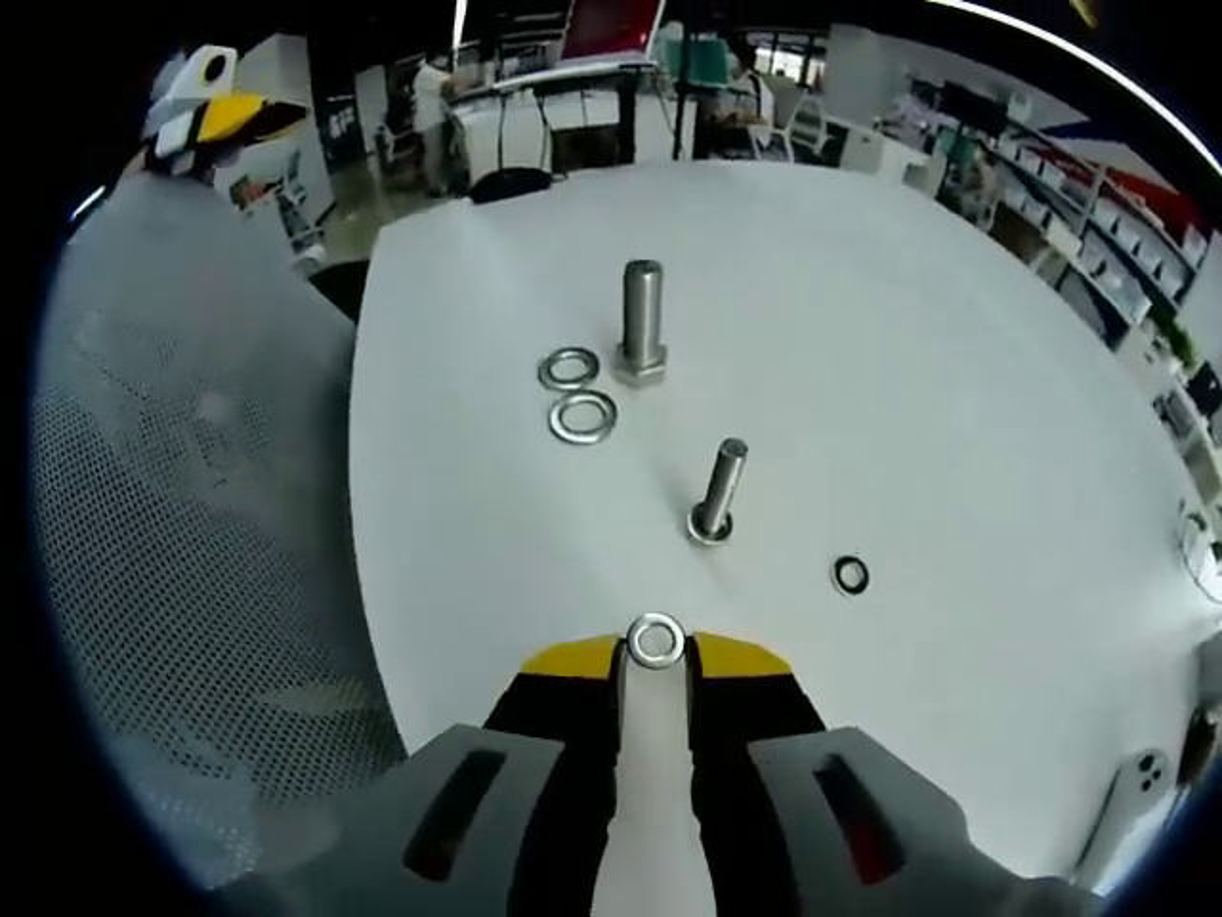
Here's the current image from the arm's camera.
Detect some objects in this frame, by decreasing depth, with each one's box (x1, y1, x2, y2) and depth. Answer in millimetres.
black office chair: [468, 166, 554, 204], 411 mm
silver metal bolt: [613, 260, 666, 388], 210 mm
silver metal bolt: [687, 437, 748, 546], 155 mm

